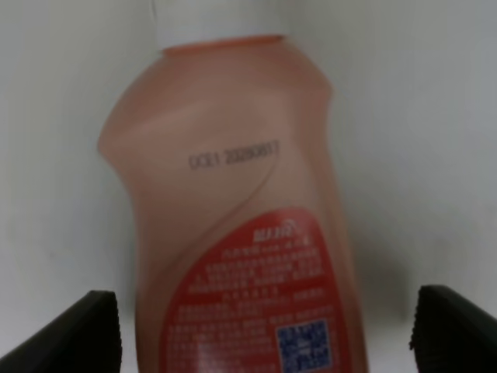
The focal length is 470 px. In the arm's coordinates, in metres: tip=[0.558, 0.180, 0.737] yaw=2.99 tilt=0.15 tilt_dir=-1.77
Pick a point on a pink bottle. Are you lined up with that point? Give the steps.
Pink bottle: pixel (213, 141)
Spot straight below the gripper: (265, 304)
Gap right in the picture: about -0.011 m
Gap up in the picture: about 0.047 m
Picture right, in the arm's axes = (cos(yaw), sin(yaw)) = (cos(2.99), sin(2.99)) = (-0.989, 0.151)
Picture up, in the arm's axes = (-sin(yaw), cos(yaw)) = (-0.151, -0.989)
Move = gap right * picture right + gap up * picture up = -0.011 * (-0.989, 0.151) + 0.047 * (-0.151, -0.989) = (0.004, -0.048) m
New position = tip + move = (0.558, 0.180) + (0.004, -0.048) = (0.562, 0.132) m
Length of the move = sqrt(0.004^2 + (-0.048)^2) = 0.048 m
Lined up (within 0.02 m)? 0.048 >= 0.02, so no
